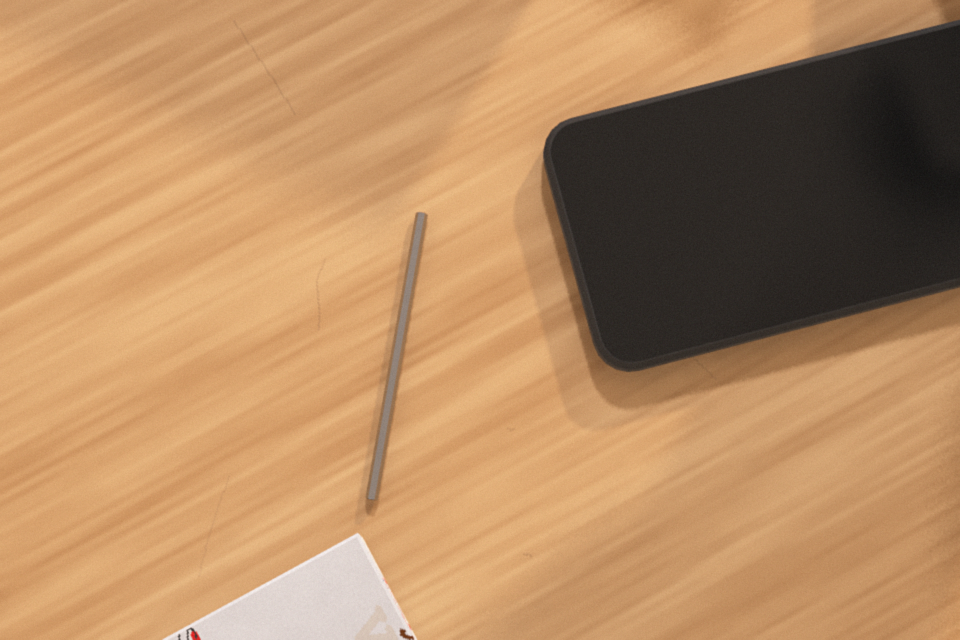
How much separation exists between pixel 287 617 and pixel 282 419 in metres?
0.062

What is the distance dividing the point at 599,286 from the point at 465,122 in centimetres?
6.3

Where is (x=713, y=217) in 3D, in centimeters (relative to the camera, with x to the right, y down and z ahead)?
(6.6, -2.9, 54.3)

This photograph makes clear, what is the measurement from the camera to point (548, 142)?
0.547 metres

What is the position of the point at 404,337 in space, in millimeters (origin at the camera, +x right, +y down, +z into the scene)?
(-21, 5, 542)

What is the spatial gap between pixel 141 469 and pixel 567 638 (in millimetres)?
128

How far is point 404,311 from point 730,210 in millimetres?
97

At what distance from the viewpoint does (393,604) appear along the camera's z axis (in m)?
0.505

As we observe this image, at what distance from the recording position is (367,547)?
52.9cm

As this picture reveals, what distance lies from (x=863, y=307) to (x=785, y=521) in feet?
0.211

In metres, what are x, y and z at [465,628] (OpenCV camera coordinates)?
(-0.004, 0.086, 0.531)

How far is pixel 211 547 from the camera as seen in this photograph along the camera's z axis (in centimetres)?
53.4

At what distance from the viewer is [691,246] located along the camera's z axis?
54.1 centimetres

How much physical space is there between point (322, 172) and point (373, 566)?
119mm

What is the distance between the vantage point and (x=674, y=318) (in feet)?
1.763

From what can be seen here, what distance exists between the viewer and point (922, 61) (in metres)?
0.551

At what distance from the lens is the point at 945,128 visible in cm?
54.7

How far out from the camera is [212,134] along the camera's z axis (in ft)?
1.818
